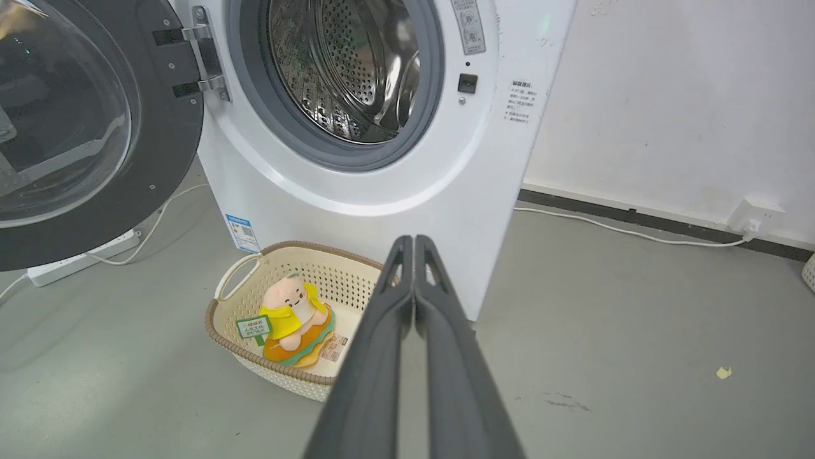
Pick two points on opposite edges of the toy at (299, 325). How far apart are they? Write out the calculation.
Physical size ~ 13.7 cm
Edges: (262, 303), (325, 342)
Size in the image = sqrt((325 - 262)**2 + (342 - 303)**2) = 74 px
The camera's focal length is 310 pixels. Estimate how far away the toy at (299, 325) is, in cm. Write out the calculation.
Depth = focal length * physical size / size in the image = 310 * 13.7 / 74 = 57.4 cm
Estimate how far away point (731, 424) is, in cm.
52.0
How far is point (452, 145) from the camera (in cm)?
44.7
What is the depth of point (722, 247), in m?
0.88
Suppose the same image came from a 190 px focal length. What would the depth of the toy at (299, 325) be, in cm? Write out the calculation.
Depth = focal length * physical size / size in the image = 190 * 13.7 / 74 = 35.2 cm
